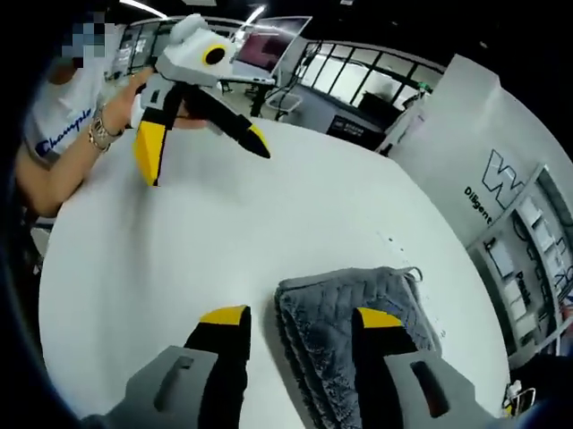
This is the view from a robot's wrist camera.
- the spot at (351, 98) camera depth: 354.5 cm
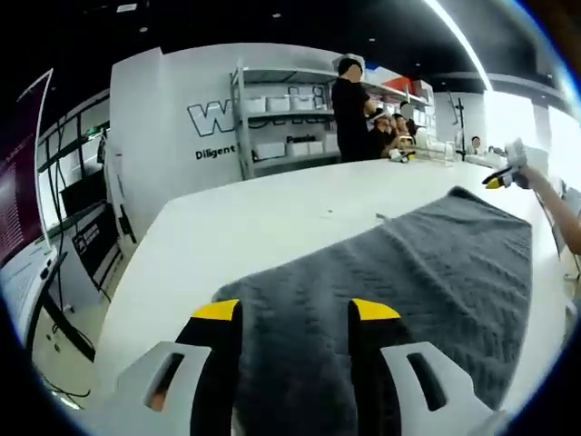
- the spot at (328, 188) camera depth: 63.2 cm
